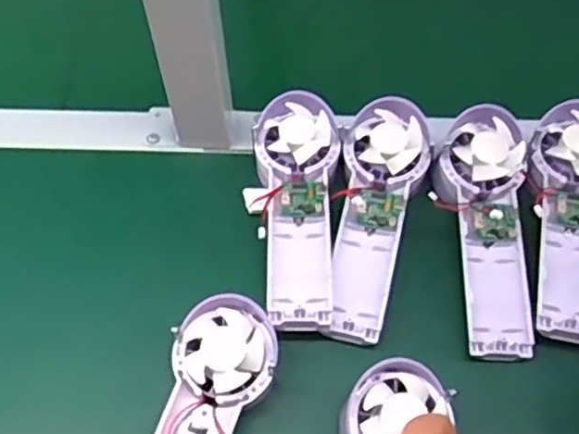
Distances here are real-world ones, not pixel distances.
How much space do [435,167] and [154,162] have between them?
217 mm

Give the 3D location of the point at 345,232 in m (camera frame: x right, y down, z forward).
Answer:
(0.039, 0.011, 0.476)

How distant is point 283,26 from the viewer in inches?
41.35

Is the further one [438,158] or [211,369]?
[438,158]

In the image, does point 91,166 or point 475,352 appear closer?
point 475,352

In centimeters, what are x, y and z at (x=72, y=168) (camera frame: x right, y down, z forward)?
(-17.3, -3.9, 54.0)

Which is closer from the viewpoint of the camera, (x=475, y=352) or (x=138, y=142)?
(x=475, y=352)

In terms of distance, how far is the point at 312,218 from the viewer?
0.478 metres

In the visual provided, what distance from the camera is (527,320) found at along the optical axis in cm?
44.4

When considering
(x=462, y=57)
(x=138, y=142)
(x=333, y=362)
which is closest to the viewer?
(x=333, y=362)

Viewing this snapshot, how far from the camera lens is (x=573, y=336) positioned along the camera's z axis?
1.421 ft

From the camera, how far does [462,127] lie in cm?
48.7

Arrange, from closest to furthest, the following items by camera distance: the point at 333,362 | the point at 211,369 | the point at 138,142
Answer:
the point at 211,369
the point at 333,362
the point at 138,142

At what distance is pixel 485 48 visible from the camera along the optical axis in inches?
56.59

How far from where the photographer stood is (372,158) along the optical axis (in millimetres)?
483

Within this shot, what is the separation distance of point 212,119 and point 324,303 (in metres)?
0.167

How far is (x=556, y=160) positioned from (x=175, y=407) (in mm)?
314

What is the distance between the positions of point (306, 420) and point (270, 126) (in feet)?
0.685

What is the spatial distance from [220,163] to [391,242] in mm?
149

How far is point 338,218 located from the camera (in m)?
0.476

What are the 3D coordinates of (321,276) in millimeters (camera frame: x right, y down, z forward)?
(22, 39, 453)

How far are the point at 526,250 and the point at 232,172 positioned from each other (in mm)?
224

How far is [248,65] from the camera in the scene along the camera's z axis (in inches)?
42.57
